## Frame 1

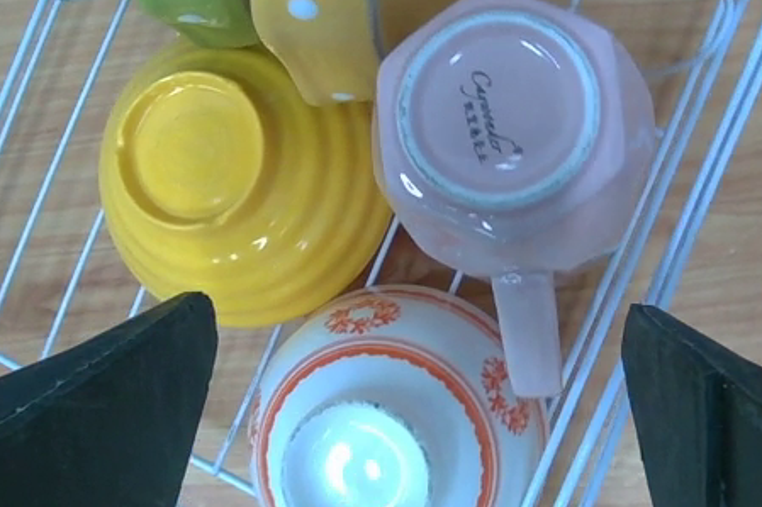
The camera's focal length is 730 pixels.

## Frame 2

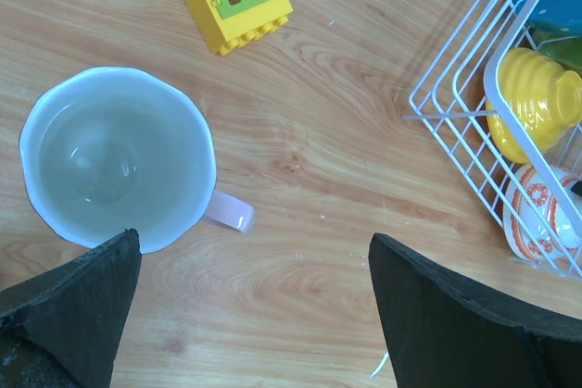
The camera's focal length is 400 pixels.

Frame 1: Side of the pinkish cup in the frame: right.
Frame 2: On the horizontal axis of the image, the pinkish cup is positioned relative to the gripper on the left.
